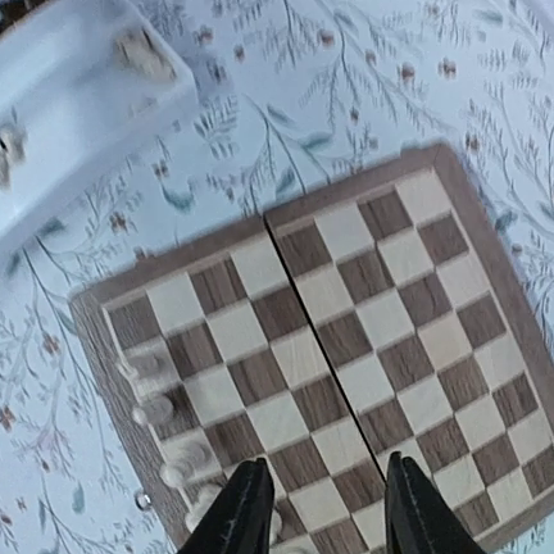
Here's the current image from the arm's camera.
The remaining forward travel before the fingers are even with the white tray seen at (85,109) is 27cm.
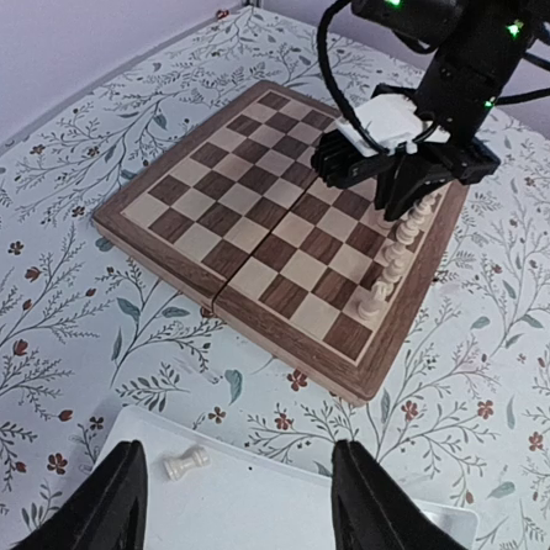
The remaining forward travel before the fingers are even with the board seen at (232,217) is 29cm.
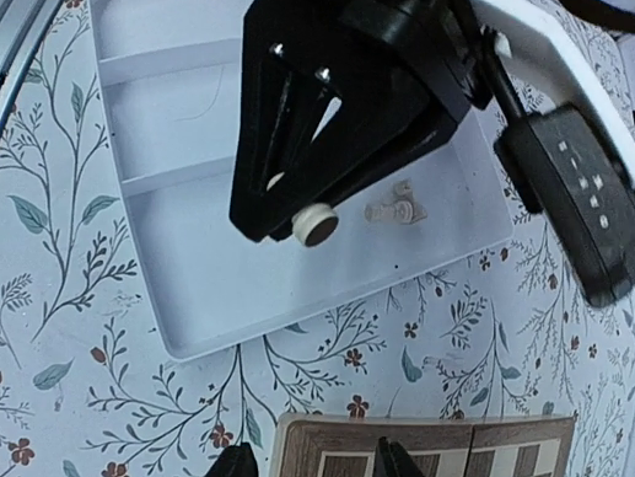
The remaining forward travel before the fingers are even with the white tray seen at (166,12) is 25cm.
